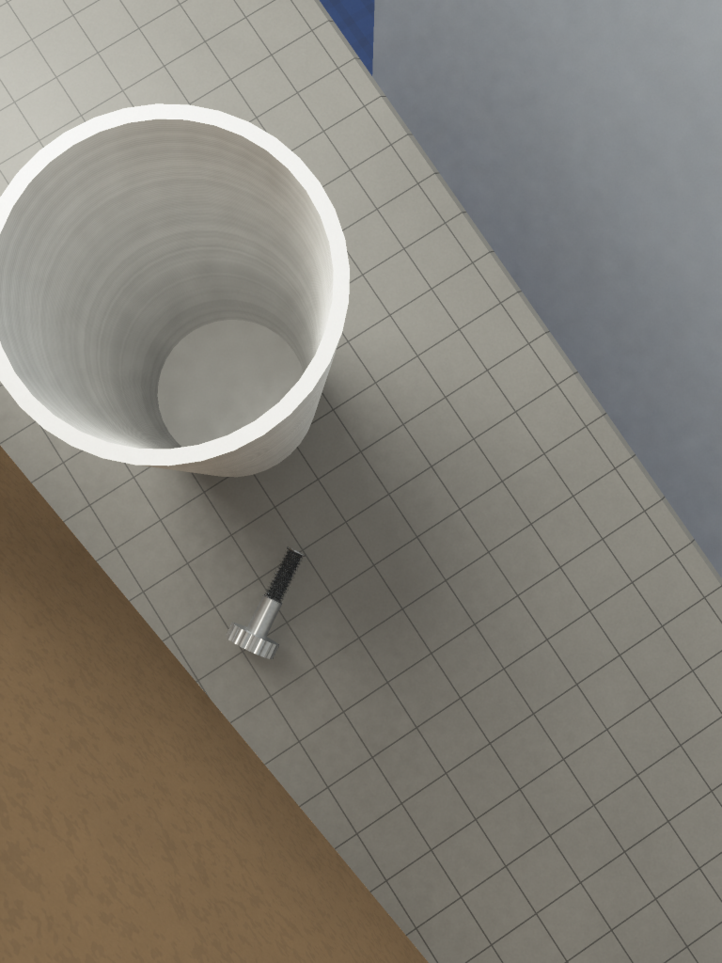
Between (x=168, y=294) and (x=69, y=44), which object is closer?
(x=168, y=294)

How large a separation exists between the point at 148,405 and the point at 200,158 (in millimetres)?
82

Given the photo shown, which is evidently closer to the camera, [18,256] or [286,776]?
[18,256]

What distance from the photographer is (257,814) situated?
205 millimetres

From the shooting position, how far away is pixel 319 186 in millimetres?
168

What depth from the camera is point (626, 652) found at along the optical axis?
0.827 ft

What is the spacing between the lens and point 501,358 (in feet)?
0.861

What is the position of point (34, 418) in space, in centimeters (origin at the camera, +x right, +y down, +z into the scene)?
(-5.9, -1.1, 16.2)

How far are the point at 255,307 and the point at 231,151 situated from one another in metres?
0.074

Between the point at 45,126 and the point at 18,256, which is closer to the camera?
the point at 18,256

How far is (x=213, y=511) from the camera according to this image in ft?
0.842

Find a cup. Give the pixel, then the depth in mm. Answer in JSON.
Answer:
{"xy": [170, 291], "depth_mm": 233}

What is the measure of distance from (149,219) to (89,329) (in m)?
0.029

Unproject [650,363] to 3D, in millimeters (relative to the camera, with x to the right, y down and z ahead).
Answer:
(227, -93, 706)

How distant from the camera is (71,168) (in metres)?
0.173

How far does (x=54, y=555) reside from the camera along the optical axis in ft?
0.724

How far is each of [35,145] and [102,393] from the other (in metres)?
0.106

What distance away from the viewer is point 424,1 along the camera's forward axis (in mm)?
692
